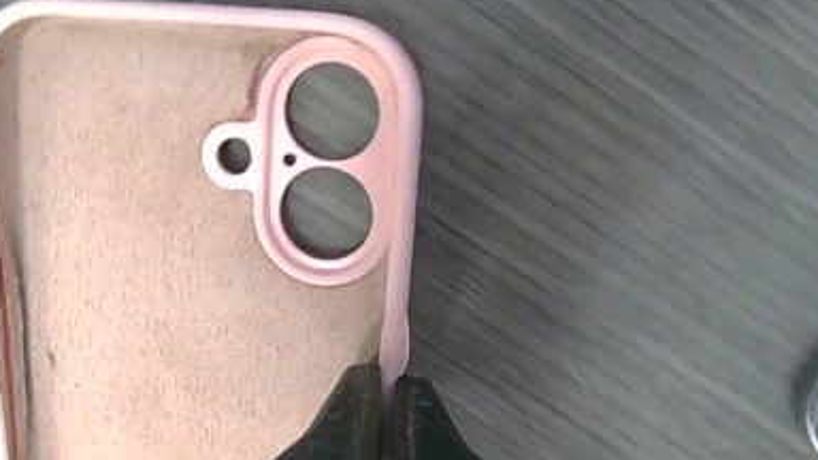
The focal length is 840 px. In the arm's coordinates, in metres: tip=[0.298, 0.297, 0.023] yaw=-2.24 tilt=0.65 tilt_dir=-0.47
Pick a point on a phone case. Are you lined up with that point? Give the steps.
Phone case: at (165, 335)
Spot straight below the gripper: (391, 380)
Offset right in the picture: about -0.043 m
Offset up in the picture: about 0.007 m
Picture right, in the arm's axes = (cos(yaw), sin(yaw)) = (cos(-2.24), sin(-2.24)) = (-0.620, -0.784)
Picture up, in the arm's axes = (-sin(yaw), cos(yaw)) = (0.784, -0.620)
Move = offset right * picture right + offset up * picture up = -0.043 * (-0.620, -0.784) + 0.007 * (0.784, -0.620) = (0.032, 0.029) m
Target = tip + move = (0.298, 0.297) + (0.032, 0.029) = (0.330, 0.326) m
Distance to move = sqrt(0.032^2 + 0.029^2) = 0.043 m
Lined up (within 0.02 m)? 0.043 >= 0.02, so no
